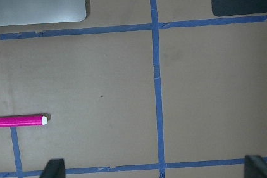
Tell me how far the end effector's fingertips are from the pen near (6, 121).
[1] 0.394 metres
[2] 0.109 metres
[3] 0.057 metres
[4] 0.207 metres
1
